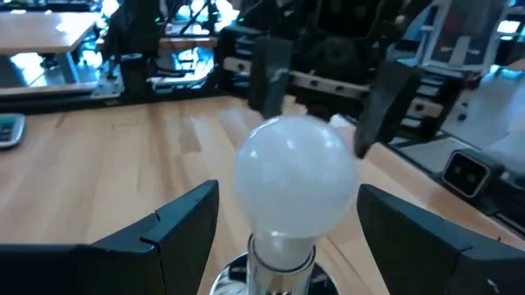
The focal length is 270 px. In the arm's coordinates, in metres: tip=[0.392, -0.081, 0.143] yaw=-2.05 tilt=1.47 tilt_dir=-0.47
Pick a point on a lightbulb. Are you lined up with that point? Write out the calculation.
Lightbulb: pixel (296, 180)
Where the gripper would land if lowered straight down: (289, 196)
Gap right in the picture ≈ 0.001 m
Gap up in the picture ≈ -0.013 m, ignoring height (the point only appears above the landing spot because of the viewpoint)
Picture right, in the arm's axes = (cos(yaw), sin(yaw)) = (cos(-2.05), sin(-2.05)) = (-0.461, -0.887)
Picture up, in the arm's axes = (-sin(yaw), cos(yaw)) = (0.887, -0.461)
Move = gap right × picture right + gap up × picture up = 0.001 × (-0.461, -0.887) + (-0.013) × (0.887, -0.461) = (-0.012, 0.005) m
Target = tip + move = (0.392, -0.081) + (-0.012, 0.005) = (0.380, -0.076) m
Distance to move = √((-0.012)² + 0.005²) = 0.013 m
Lined up (within 0.02 m)? 0.013 < 0.02, so yes
